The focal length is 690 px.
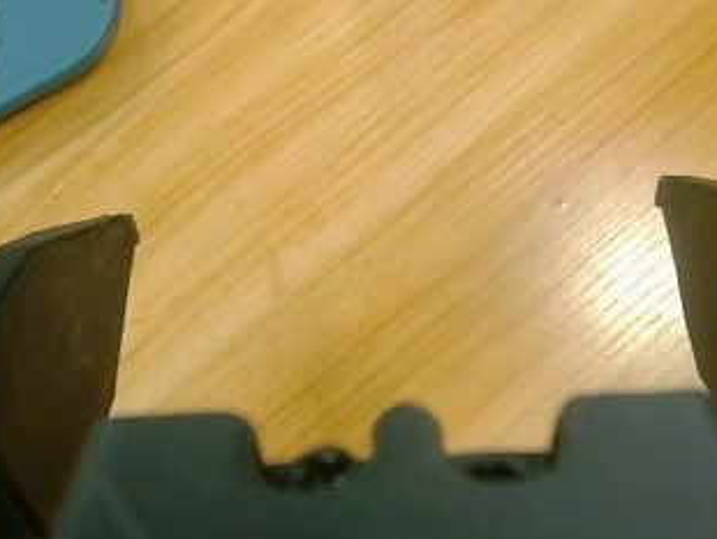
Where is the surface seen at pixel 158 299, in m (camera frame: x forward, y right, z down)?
(0.241, -0.069, 0.010)

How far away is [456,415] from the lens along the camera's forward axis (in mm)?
232

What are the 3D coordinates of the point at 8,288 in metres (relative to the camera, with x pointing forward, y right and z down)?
(0.088, -0.044, 0.002)

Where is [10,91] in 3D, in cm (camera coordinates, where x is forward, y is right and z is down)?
(25.0, -12.3, -6.3)

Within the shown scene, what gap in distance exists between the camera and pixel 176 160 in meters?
0.249

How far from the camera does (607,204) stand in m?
0.242

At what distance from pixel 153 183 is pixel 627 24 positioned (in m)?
0.184

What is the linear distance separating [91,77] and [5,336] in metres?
0.194

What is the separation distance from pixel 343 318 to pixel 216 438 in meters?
0.182

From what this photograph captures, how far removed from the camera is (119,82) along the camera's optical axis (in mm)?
254

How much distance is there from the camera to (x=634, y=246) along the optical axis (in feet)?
0.785

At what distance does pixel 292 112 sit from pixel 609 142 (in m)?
0.116

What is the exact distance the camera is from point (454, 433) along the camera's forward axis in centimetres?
23.2

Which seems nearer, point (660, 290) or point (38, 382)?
point (38, 382)

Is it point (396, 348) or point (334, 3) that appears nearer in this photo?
point (396, 348)

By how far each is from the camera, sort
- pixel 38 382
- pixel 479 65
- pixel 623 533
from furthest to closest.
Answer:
pixel 479 65 → pixel 38 382 → pixel 623 533

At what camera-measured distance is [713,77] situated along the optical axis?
248 mm

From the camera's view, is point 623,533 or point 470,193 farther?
point 470,193

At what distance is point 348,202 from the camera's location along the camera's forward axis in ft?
0.803

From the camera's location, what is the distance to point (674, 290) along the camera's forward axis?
23.6 centimetres

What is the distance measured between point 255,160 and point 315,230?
0.034 meters

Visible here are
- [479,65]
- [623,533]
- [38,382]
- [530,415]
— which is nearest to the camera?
[623,533]

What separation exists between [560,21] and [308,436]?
0.176m
